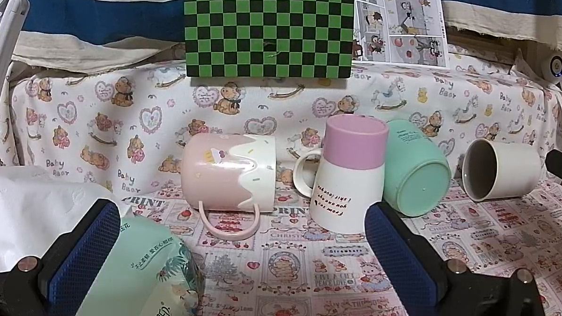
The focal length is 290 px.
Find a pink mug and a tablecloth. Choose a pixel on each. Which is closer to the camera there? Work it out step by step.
Pink mug: at (228, 176), depth ≈ 27.0 cm
Tablecloth: at (289, 299), depth ≈ 19.0 cm
Depths: 19.0 < 27.0
Answer: tablecloth
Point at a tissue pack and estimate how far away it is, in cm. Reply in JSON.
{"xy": [128, 294], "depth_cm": 14.4}
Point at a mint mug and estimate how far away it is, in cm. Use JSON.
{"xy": [417, 176], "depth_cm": 25.1}
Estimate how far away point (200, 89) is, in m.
0.32
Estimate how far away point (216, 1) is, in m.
0.27
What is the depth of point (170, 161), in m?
0.34
